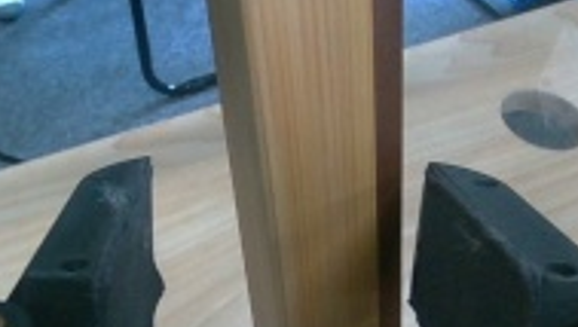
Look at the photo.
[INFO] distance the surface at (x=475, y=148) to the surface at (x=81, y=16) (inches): 46.1
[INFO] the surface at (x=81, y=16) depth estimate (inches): 54.1
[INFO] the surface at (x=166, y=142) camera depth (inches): 14.1
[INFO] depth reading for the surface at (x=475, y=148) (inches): 14.9
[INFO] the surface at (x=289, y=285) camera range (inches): 3.3
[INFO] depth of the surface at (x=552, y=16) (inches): 18.5
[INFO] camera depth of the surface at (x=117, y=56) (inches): 51.2
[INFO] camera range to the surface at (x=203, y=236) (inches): 12.6
